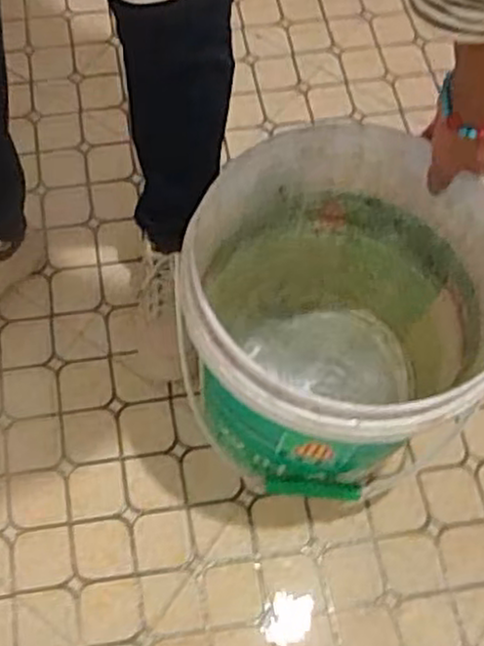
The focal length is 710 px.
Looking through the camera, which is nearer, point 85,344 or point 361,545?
point 361,545

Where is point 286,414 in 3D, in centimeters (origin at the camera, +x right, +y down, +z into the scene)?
(3.5, 7.5, 58.3)

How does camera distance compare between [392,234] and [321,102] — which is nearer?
[392,234]

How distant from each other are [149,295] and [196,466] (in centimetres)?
22.1

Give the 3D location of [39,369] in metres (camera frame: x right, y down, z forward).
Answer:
(-0.263, 0.061, 0.907)

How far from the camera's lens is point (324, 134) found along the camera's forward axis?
2.272ft

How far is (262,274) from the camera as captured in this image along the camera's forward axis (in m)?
0.864

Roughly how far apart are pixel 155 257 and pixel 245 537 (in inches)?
13.96

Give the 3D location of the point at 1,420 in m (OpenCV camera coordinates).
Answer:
(-0.303, 0.123, 0.872)

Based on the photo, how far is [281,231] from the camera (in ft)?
2.651

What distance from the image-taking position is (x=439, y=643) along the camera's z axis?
798mm

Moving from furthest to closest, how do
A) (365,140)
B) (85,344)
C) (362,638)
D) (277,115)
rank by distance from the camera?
1. (277,115)
2. (85,344)
3. (362,638)
4. (365,140)

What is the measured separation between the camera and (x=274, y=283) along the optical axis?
0.866m

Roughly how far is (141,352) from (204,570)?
0.276m

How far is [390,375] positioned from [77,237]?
47.0 cm

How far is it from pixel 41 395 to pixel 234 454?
0.895 ft

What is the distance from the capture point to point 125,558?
80.8 centimetres

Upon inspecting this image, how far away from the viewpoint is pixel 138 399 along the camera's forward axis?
89.9 centimetres

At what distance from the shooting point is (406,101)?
1169 millimetres

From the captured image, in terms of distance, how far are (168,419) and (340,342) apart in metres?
0.235

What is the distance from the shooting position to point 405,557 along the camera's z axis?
0.836 metres

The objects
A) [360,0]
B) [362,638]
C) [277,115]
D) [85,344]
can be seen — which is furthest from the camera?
[360,0]

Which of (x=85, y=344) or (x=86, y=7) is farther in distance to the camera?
(x=86, y=7)
